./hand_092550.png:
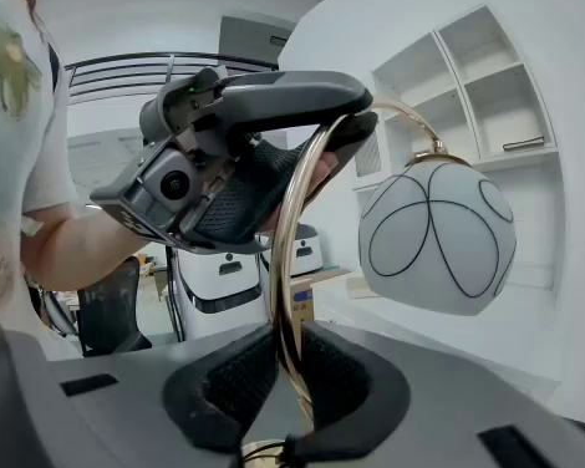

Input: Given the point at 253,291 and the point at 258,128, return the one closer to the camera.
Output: The point at 258,128.
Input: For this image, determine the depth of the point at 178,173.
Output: 114 millimetres.
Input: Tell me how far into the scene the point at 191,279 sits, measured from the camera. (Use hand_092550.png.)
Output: 1130 millimetres.
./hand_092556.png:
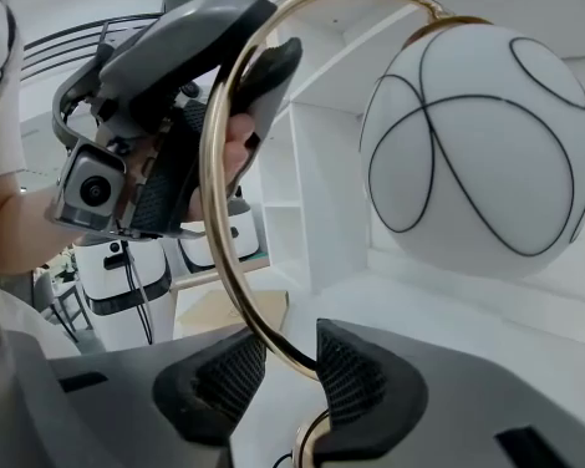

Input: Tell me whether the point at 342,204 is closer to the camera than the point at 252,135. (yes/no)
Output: No.
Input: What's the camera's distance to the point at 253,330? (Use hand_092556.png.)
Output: 71 millimetres.
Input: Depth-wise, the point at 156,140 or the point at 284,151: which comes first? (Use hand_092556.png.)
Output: The point at 156,140.
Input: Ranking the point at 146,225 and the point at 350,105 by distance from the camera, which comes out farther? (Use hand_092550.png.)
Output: The point at 146,225.
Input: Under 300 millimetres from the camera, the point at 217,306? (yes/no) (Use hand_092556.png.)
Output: No.
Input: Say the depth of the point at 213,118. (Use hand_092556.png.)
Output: 72 millimetres.
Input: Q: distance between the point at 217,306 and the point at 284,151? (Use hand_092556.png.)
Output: 565 millimetres.
